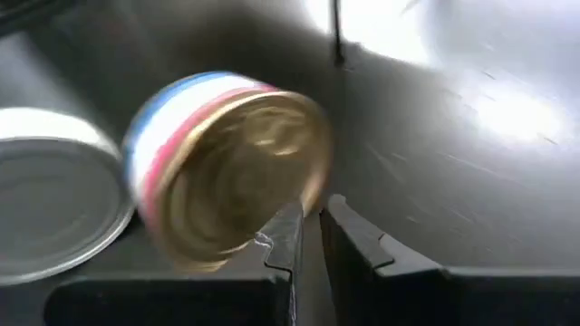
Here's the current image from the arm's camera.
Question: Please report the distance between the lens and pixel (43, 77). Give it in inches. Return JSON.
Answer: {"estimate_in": 14}

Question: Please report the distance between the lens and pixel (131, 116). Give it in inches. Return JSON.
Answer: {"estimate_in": 10}

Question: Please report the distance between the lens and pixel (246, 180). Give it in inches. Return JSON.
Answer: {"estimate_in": 5}

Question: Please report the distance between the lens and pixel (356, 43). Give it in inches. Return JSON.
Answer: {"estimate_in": 10}

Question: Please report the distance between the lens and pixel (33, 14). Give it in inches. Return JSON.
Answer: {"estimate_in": 18}

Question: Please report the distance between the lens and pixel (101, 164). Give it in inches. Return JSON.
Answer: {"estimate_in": 6}

